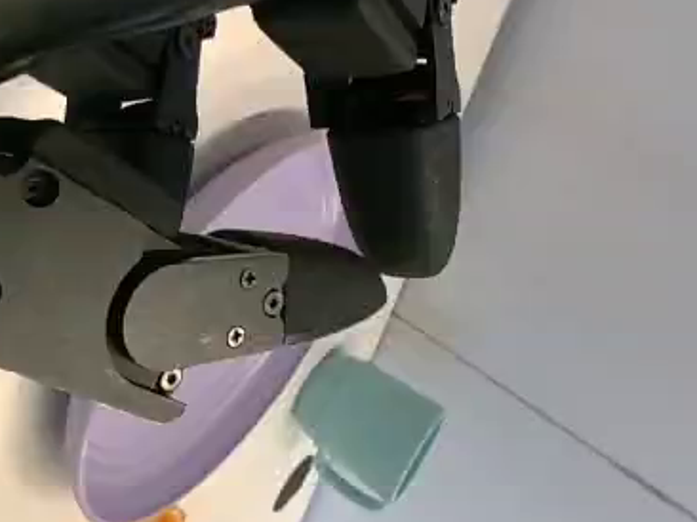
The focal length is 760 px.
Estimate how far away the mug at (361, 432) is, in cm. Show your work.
Physical size ~ 9.4 cm
Opposite edges: (299, 394), (418, 466)
Size in the image = sqrt((418 - 299)**2 + (466 - 394)**2) = 139 px
Distance from the camera = focal length * physical size / size in the image = 760 * 9.4 / 139 = 51.4 cm
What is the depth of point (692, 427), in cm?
51.2
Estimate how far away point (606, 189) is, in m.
0.520
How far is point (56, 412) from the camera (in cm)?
29.6
